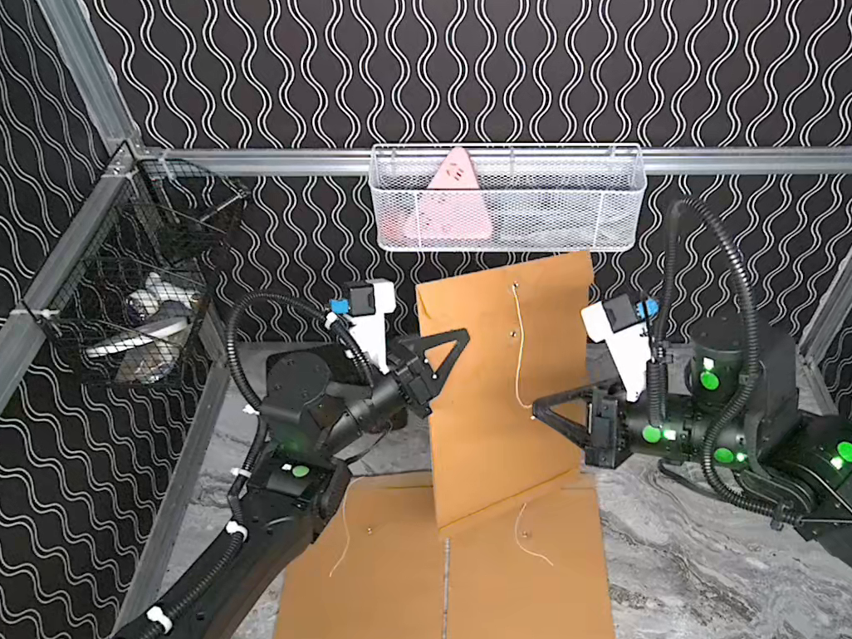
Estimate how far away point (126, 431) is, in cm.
96.2
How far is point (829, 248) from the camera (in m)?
1.092
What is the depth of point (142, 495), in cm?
98.9
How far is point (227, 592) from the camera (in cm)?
48.3
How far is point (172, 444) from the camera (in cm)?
108.7
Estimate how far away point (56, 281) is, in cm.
75.0
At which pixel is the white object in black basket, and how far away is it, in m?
(159, 312), 0.884 m
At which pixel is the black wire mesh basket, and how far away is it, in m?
(128, 304), 0.852 m
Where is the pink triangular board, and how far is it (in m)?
(452, 207), 0.880 m
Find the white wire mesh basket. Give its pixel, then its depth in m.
(598, 198), 0.863 m
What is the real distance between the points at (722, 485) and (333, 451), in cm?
37.0
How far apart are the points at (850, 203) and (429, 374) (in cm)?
81.6
